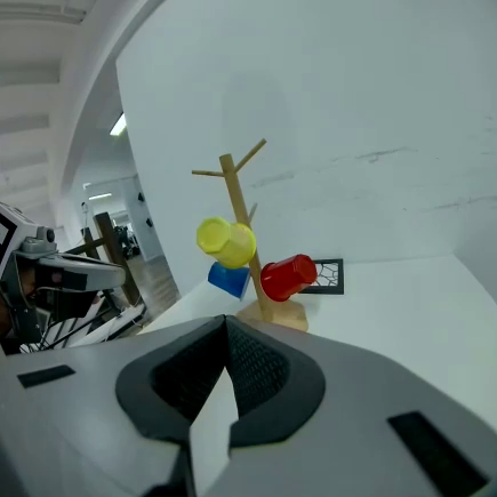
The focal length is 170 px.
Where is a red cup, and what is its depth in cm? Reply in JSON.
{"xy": [282, 279], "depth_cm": 26.1}
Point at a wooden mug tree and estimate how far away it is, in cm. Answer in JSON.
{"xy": [288, 313], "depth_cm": 33.8}
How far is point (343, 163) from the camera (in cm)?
38.1
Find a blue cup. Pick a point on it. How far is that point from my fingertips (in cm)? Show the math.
Where the fingertips would meet: pixel (217, 315), depth ≈ 10.7 cm
Blue cup: pixel (232, 281), depth ≈ 31.6 cm
Forward = object depth - fingertip depth = 31.6 - 10.7 = 20.9 cm
Right of the fingertips ≈ 1.5 cm
Down from the fingertips ≈ 3.5 cm
Straight-line distance = sqrt(forward^2 + right^2 + down^2) = sqrt(20.9^2 + 1.5^2 + 3.5^2) = 21.2 cm
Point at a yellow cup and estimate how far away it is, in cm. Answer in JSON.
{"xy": [230, 242], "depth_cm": 21.1}
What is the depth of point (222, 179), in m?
0.60
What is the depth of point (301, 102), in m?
0.38
